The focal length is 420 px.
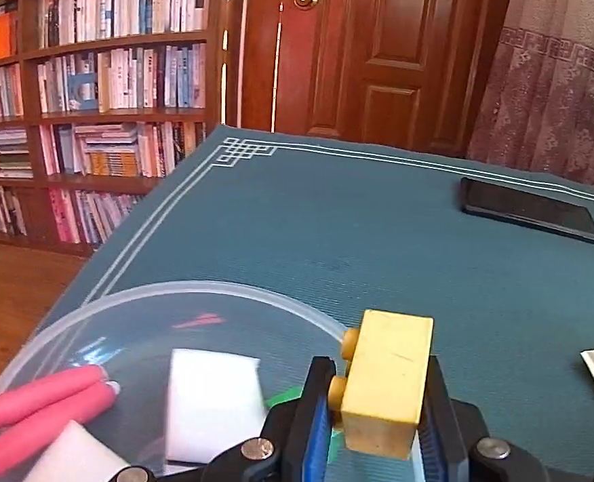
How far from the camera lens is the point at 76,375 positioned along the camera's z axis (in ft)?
0.639

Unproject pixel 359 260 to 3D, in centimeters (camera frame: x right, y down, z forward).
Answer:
(5.0, 1.6, 33.1)

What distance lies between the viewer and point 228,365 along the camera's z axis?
0.641 ft

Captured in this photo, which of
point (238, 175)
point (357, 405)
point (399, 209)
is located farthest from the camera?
point (238, 175)

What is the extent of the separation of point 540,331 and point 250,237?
244 millimetres

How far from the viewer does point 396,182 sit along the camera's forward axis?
0.450 metres

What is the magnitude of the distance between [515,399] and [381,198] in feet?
0.829

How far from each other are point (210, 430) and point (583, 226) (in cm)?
42.3

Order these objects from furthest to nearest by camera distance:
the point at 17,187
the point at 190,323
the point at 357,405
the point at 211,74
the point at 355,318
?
the point at 17,187 > the point at 211,74 > the point at 355,318 > the point at 190,323 > the point at 357,405

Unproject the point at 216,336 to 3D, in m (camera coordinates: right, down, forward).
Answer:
(-0.048, 0.054, 0.235)

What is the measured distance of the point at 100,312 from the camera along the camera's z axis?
0.225 meters

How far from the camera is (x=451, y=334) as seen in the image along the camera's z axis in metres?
0.261

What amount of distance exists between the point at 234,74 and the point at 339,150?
90.7 cm

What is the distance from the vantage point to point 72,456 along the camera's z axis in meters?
0.150

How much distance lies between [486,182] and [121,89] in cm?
123.3

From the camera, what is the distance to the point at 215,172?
460 millimetres

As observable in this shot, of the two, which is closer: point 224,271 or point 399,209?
point 224,271

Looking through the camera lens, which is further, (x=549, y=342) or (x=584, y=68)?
(x=584, y=68)

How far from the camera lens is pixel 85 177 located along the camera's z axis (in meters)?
1.434

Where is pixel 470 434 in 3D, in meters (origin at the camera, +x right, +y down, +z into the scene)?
(0.036, 0.042, 0.077)

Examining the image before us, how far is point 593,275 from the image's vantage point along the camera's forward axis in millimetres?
315

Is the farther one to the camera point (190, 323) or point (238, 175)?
point (238, 175)
